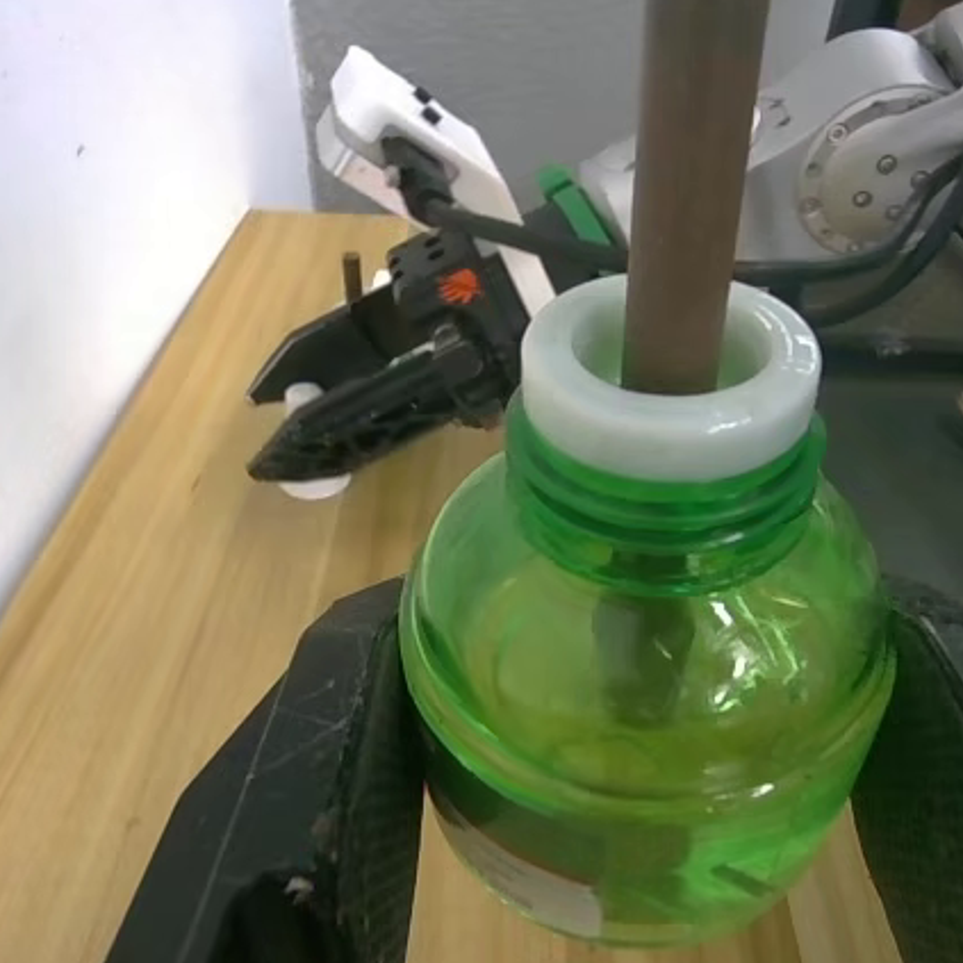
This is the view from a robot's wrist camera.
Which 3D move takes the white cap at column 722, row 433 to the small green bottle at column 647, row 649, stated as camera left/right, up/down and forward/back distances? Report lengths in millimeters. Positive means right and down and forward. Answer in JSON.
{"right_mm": -4, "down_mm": 15, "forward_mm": 8}
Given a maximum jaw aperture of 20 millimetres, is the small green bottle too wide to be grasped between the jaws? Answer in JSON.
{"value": true}
